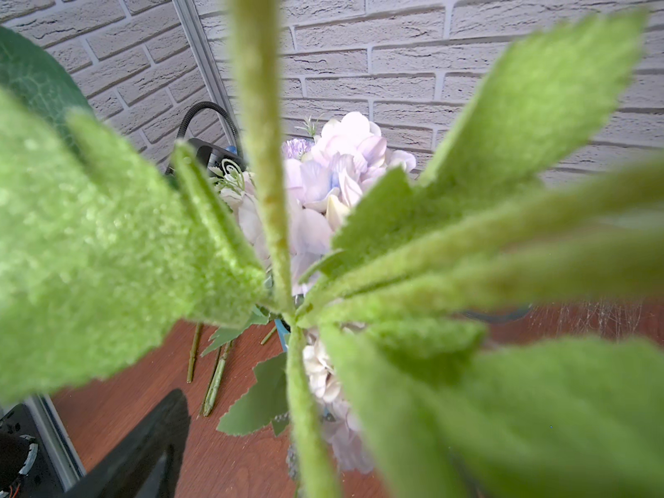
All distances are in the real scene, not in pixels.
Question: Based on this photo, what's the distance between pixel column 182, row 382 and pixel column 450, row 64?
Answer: Somewhere around 66.0 centimeters.

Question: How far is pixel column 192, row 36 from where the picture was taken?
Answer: It's roughly 68.7 centimeters from the lens.

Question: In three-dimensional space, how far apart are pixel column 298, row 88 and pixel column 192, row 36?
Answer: About 32.1 centimeters, straight-line.

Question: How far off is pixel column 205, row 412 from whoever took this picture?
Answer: About 38.3 centimeters from the camera.

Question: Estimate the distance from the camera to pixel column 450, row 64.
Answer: Maybe 49.3 centimeters.

